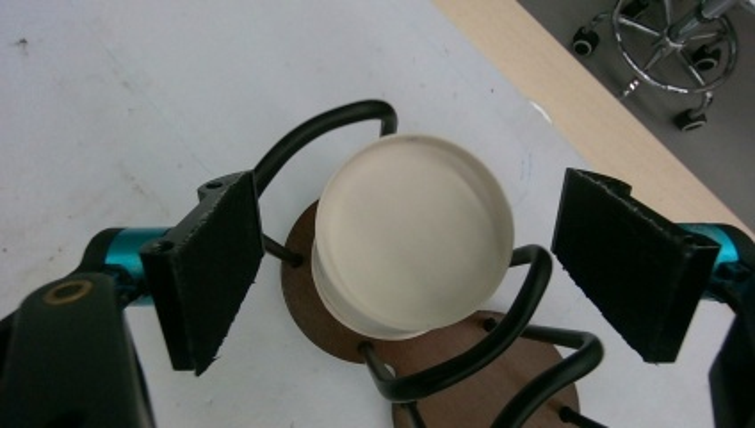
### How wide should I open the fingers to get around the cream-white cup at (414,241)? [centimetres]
5.4

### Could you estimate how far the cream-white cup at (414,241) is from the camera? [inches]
4.1

